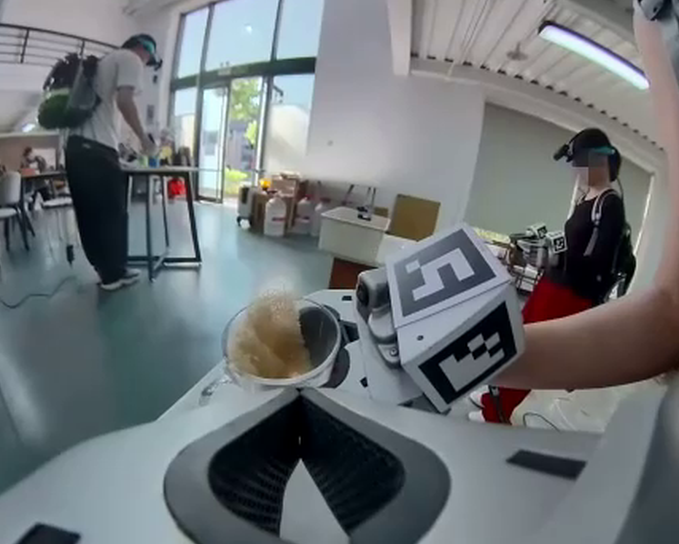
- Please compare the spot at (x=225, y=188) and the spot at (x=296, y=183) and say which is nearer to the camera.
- The spot at (x=296, y=183).
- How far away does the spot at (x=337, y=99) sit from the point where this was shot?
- 3.08 metres.
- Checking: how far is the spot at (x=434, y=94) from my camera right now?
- 2.83 metres.
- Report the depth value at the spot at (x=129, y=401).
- 0.60 metres.
